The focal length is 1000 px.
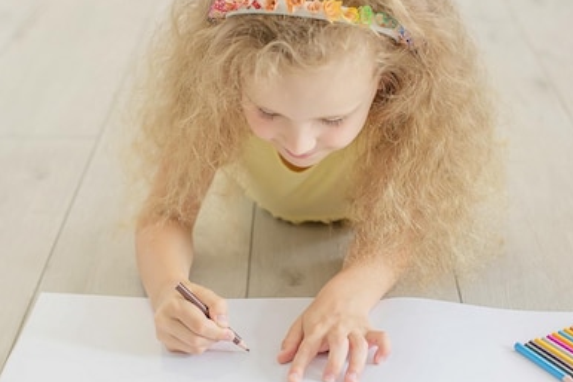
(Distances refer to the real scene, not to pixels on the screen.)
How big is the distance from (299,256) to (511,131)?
54 cm

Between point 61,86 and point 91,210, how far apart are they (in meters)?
0.49

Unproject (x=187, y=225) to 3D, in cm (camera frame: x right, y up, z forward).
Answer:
(-13, -5, 135)

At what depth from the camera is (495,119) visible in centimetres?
136

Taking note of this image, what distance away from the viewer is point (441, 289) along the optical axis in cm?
131

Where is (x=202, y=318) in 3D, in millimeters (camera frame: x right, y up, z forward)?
(-94, -143, 1113)

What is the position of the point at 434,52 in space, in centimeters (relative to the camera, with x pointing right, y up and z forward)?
(17, 16, 117)

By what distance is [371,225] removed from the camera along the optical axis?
1263mm

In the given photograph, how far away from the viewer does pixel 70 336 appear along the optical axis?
1199 mm

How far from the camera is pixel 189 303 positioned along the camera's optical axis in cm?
113

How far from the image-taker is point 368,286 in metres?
1.22

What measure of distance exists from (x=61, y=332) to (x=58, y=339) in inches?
0.7

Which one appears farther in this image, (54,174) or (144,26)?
(144,26)

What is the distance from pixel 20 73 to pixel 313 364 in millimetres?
1120

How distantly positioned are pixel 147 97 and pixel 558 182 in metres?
0.67

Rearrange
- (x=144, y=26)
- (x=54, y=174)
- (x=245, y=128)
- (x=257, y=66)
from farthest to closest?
(x=144, y=26) > (x=54, y=174) > (x=245, y=128) > (x=257, y=66)

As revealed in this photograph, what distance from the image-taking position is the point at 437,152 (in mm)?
1241

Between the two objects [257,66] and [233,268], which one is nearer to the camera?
[257,66]

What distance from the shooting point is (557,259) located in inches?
54.1

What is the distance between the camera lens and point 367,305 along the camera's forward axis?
1.20m

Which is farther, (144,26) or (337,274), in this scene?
(144,26)

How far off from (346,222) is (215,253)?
0.20 meters

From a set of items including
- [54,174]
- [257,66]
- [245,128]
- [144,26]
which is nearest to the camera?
[257,66]
